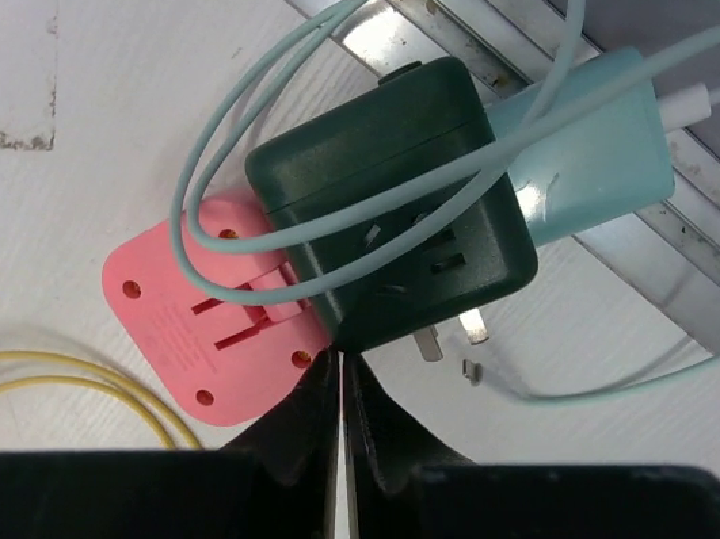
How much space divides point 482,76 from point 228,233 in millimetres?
98

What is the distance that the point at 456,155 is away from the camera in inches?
4.93

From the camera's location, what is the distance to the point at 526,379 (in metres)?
0.20

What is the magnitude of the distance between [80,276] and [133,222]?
0.03 meters

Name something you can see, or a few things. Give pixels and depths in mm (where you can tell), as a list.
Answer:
- pink adapter (206, 318): 153 mm
- dark green cube adapter (389, 216)
- pale teal cable (243, 125)
- pale teal charger (593, 156): 142 mm

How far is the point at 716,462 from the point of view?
0.21 m

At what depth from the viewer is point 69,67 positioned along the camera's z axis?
0.17 meters

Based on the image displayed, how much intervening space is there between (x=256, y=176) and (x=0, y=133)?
11.0 centimetres

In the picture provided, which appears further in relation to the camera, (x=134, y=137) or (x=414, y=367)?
(x=414, y=367)

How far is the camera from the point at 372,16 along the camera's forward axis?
17.2 centimetres

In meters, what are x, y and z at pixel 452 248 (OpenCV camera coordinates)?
(0.022, -0.005, 0.129)

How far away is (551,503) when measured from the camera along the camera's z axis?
0.03 m

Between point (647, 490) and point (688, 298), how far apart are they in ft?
0.63

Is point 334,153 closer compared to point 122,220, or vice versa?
point 334,153

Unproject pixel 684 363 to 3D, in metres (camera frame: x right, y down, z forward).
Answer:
(0.119, 0.035, 0.195)

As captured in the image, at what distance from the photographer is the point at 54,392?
8.05 inches

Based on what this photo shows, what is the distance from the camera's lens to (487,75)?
0.18m
